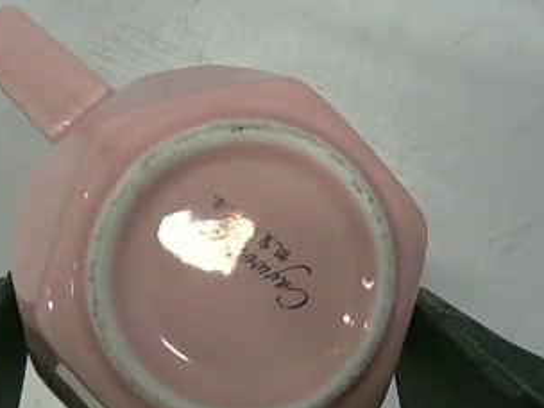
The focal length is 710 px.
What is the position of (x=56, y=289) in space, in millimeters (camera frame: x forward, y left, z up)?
(105, 33, -13)

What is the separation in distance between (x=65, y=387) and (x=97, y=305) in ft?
0.062

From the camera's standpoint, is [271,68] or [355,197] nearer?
[355,197]

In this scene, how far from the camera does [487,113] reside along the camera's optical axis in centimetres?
34.9

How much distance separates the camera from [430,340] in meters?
0.122

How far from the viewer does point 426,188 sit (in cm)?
35.2

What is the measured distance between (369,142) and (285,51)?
0.211ft

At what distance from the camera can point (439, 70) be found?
0.354 metres

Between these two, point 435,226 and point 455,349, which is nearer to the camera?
point 455,349

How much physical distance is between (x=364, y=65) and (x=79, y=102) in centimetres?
24.8

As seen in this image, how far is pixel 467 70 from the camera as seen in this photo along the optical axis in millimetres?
352

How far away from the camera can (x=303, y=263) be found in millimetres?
110

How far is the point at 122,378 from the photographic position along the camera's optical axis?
0.104 meters

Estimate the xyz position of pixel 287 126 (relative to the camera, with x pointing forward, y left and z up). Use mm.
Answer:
(112, -2, 12)

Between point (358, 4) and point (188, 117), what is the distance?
274mm

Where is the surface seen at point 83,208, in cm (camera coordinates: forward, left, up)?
(10.3, 2.8, -0.1)

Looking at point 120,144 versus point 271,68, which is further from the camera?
point 271,68

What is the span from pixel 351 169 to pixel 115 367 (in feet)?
0.158

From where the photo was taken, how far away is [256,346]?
0.108 meters

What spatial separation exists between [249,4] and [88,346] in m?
0.296

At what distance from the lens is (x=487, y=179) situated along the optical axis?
34.7 cm
